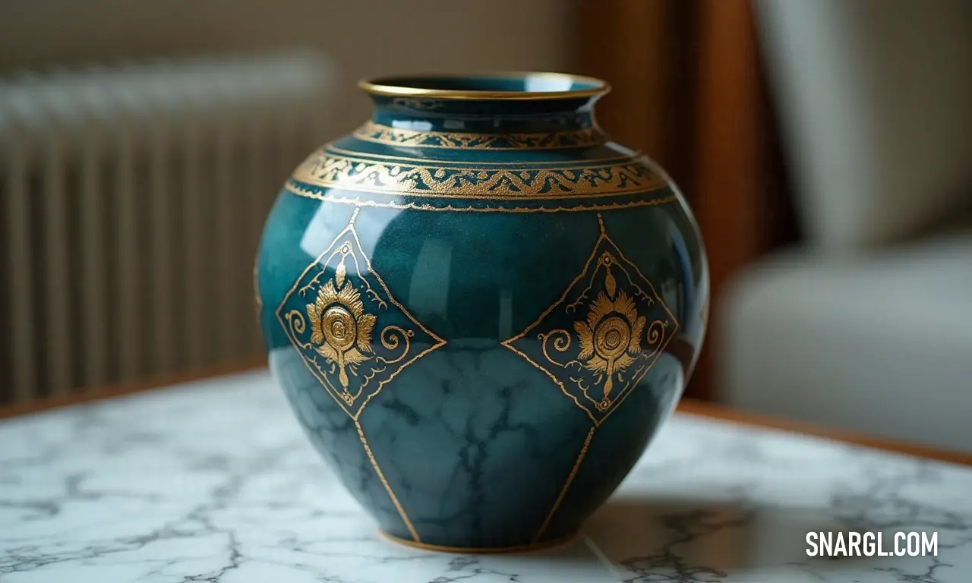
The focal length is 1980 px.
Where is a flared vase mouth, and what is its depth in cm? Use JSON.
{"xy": [486, 86], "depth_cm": 110.5}
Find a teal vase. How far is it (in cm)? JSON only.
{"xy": [481, 306], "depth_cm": 93.9}
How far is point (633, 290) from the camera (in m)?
0.962
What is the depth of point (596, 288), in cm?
95.1
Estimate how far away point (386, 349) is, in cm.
95.1
